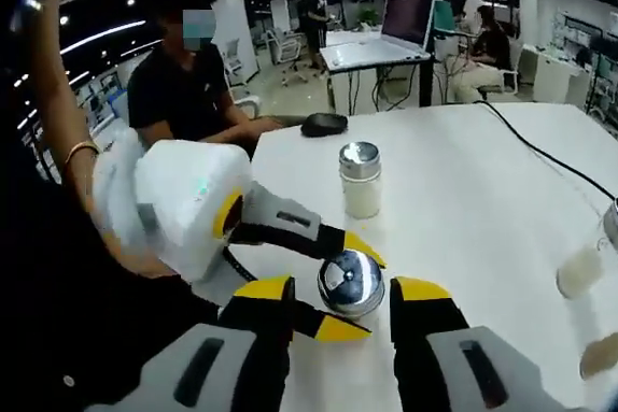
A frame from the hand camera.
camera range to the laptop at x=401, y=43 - 0.58 metres.
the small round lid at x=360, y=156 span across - 0.04 metres.
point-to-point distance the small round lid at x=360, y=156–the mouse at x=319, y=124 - 0.24 metres.
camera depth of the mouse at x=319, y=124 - 0.46 metres.
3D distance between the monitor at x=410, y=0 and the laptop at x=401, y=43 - 0.15 metres.
